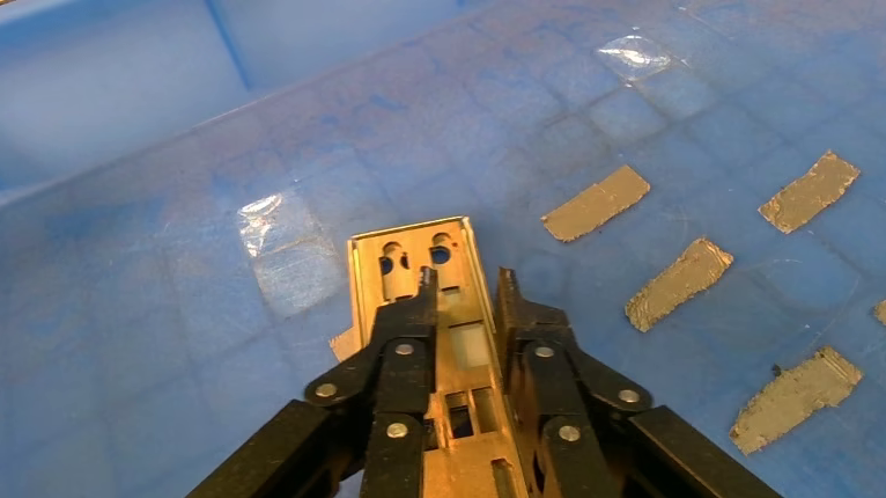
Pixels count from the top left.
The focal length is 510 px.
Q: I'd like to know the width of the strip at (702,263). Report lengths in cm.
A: around 1.4 cm
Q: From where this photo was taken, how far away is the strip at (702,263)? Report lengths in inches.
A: around 7.6 in
